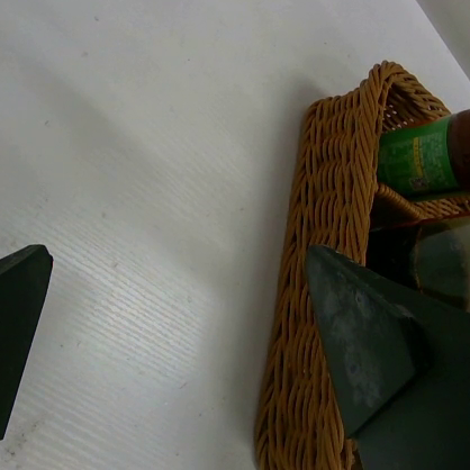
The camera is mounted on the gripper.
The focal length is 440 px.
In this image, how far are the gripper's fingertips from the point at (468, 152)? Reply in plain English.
Measured from the fingertips, the point at (468, 152) is 0.200 metres away.
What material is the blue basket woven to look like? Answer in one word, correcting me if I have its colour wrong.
Brown
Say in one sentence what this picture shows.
A brown wicker basket holding a few items sits on a white surface, with dark gripper fingers at the edges of the view.
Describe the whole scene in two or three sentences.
A woven brown basket stands on the right side of a pale, slightly marked surface. Inside it are a container with a green label and another dark, shiny item. Two dark gripper fingers reach in from the left and right, the right one covering part of the basket.
